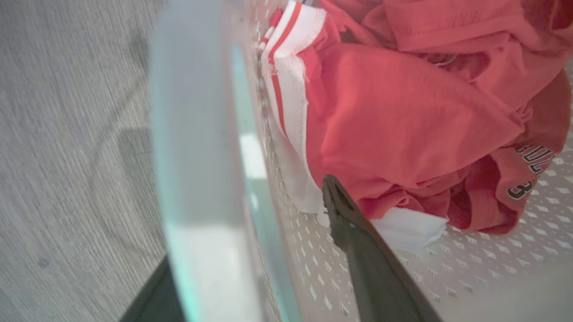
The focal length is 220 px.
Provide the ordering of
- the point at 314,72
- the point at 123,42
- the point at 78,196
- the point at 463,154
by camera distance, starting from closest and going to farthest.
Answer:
the point at 314,72 < the point at 463,154 < the point at 123,42 < the point at 78,196

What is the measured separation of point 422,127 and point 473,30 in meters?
0.058

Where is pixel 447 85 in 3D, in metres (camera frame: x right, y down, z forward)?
(0.096, -0.041, 0.126)

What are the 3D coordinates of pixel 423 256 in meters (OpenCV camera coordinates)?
(0.102, 0.074, 0.157)

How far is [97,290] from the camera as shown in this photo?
0.220 meters

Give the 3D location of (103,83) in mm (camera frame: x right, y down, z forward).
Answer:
(-146, -57, 170)

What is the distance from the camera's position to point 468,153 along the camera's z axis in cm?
14.1

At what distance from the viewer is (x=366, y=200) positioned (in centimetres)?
16.2

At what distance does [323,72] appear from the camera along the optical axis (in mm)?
126

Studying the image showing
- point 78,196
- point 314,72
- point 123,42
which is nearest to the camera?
point 314,72

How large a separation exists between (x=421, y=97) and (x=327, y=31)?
6.9cm

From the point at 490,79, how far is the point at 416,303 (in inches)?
5.79

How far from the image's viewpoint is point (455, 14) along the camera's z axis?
11.1cm

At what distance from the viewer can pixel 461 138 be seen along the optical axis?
138 mm

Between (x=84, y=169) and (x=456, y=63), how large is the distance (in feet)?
0.973

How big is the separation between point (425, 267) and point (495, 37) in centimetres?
15.0

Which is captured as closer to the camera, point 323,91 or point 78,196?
point 323,91

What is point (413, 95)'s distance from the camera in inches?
5.13

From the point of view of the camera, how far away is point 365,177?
147mm

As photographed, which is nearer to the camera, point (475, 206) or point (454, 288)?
point (454, 288)

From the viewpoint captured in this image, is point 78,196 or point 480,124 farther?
point 78,196

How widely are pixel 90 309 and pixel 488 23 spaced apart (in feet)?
1.378

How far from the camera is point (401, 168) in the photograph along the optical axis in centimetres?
14.3
